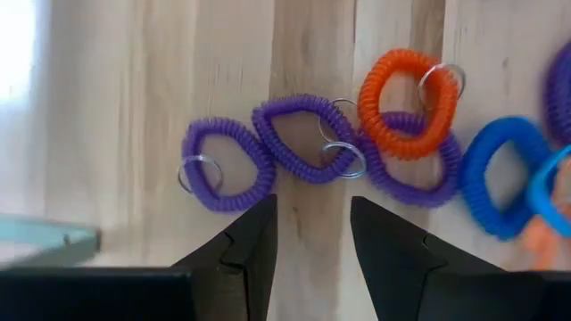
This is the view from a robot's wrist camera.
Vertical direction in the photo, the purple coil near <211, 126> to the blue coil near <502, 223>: down.
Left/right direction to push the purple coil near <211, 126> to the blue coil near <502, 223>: right.
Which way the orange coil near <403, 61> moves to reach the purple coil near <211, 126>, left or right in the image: left.
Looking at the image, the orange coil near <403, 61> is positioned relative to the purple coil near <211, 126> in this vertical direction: up.
